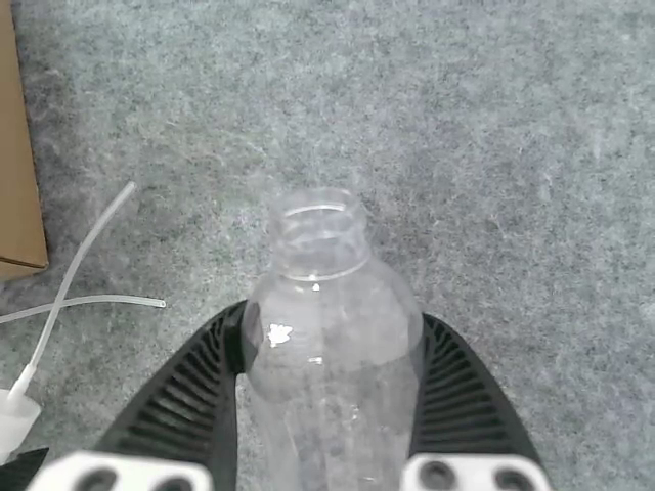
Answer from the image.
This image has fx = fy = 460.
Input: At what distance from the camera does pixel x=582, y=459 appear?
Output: The depth is 19.4 cm.
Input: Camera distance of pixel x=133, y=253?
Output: 22.1 cm from the camera.
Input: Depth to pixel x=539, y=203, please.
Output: I'd estimate 21.7 cm.
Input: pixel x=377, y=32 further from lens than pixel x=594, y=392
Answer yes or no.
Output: Yes.
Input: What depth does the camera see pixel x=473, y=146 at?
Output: 22.4 cm.
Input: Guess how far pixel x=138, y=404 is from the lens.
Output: Estimated at 9.1 cm.
